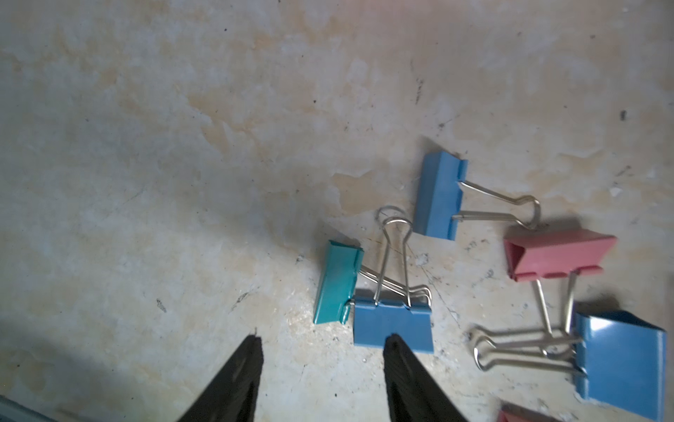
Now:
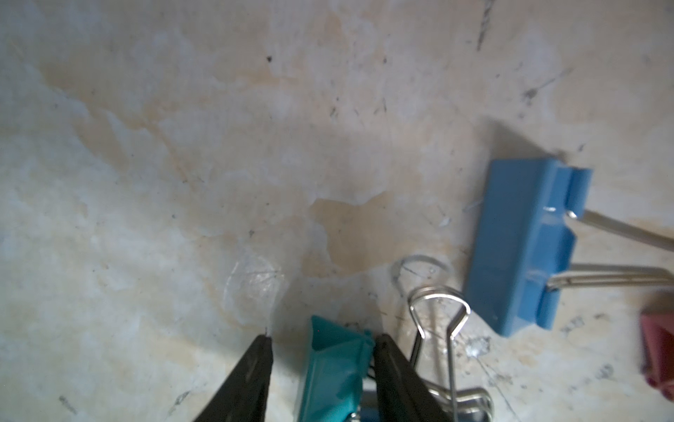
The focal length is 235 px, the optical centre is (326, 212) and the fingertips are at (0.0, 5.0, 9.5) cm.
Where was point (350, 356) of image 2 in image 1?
[349, 260]
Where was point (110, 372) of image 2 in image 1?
[196, 280]
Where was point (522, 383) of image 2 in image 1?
[446, 282]
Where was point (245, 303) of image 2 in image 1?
[289, 233]
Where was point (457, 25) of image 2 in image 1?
[406, 92]
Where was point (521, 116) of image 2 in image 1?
[437, 135]
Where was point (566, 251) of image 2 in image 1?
[458, 199]
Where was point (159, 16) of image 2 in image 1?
[259, 77]
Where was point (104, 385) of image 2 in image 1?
[190, 290]
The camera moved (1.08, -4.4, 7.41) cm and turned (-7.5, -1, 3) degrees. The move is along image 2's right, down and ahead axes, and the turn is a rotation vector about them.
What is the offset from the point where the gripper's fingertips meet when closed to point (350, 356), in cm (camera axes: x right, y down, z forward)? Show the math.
Match in image 1: (349, 260)
Lens distortion: small
Without the rotation = (349, 260) rotated by (7.5, 1, -3) degrees = (354, 227)
Disparity in y = 227 − 356 = -129 px
Pixels from centre = 227 − 212 = 15 px
Depth = (focal length × move down − pixels from centre × move ahead) / disparity = (235 × (-4.4) − 15 × 7.41) / (-129) = (-1034 − 111.15) / (-129) = -1145.15 / (-129) = 8.9 cm
Right of the camera ≈ 0.9 cm
Down from the camera ≈ 5.1 cm
Offset = (right, down, depth) − fingertips = (0.9, 5.1, 8.9) − (0.0, 5.0, 9.5) = (0.9, 0.1, -0.6) cm
Would the fingertips close on that exact spot? yes
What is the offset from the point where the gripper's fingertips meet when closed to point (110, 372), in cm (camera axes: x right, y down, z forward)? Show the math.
Match in image 1: (196, 280)
Lens distortion: small
Without the rotation = (196, 280) rotated by (7.5, 1, -3) degrees = (208, 254)
Disparity in y = 254 − 372 = -118 px
Pixels from centre = 254 − 212 = 42 px
Depth = (focal length × move down − pixels from centre × move ahead) / disparity = (235 × (-4.4) − 42 × 7.41) / (-118) = (-1034 − 311.22) / (-118) = -1345.22 / (-118) = 11.4 cm
Right of the camera ≈ -10.5 cm
Down from the camera ≈ 7.3 cm
Offset = (right, down, depth) − fingertips = (-10.5, 7.3, 11.4) − (0.0, 5.0, 9.5) = (-10.5, 2.3, 1.9) cm
Would the fingertips close on that exact spot? no
